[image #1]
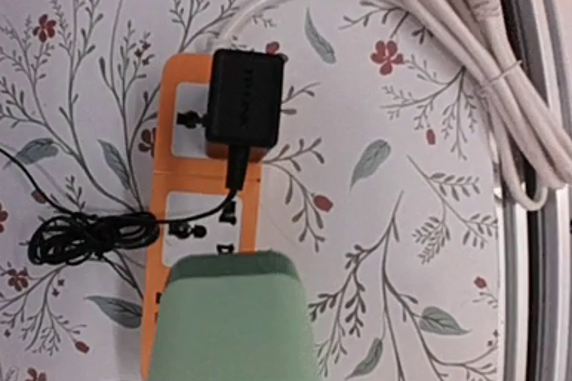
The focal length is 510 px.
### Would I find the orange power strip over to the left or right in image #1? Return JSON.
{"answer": "left"}

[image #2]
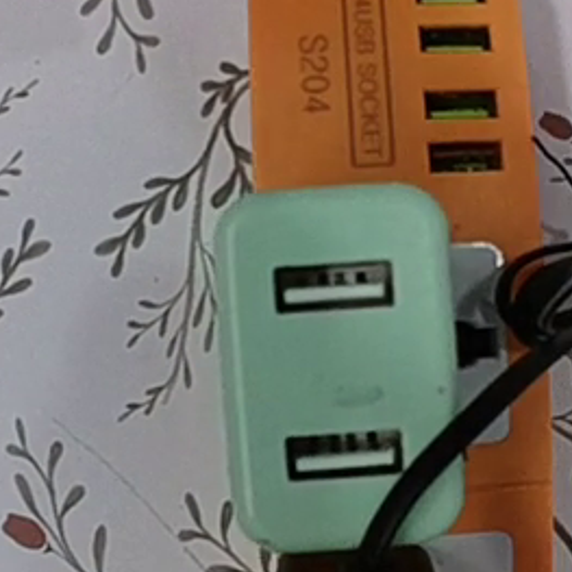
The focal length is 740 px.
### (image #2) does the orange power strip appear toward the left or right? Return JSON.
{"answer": "right"}

